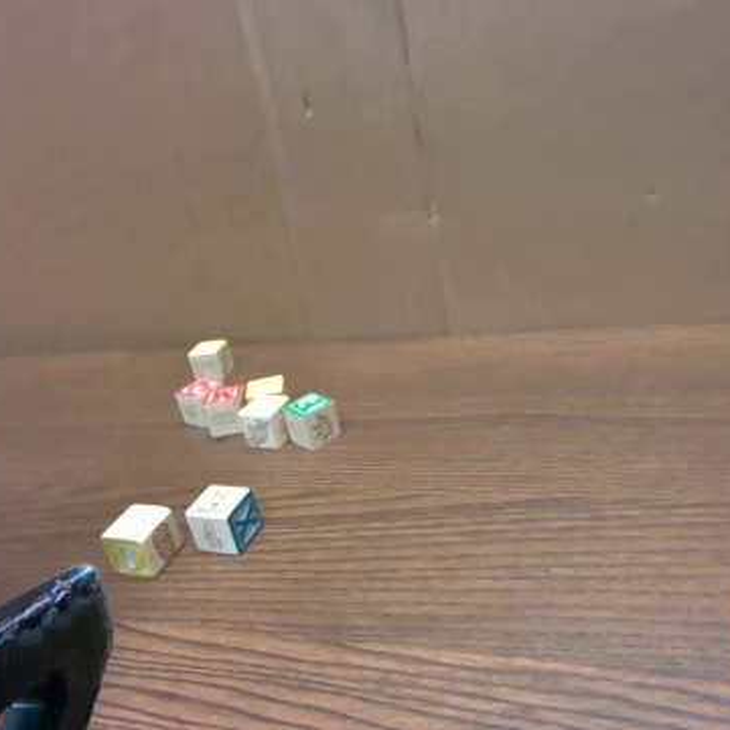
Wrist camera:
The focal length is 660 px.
**Question:** Estimate the distance from the fingertips to the block at <140, 538>.
Options: 20.7 cm | 34.1 cm
**Answer:** 34.1 cm

**Question:** Moving forward 20 cm along where it's aimed, does the hand stay short of the cube at <313, 412>?
Options: Yes | No
**Answer:** Yes

**Question:** Relative to my fingertips, how far to the side is the cube at <313, 412>?
Options: right 8.3 cm | left 8.3 cm
**Answer:** left 8.3 cm

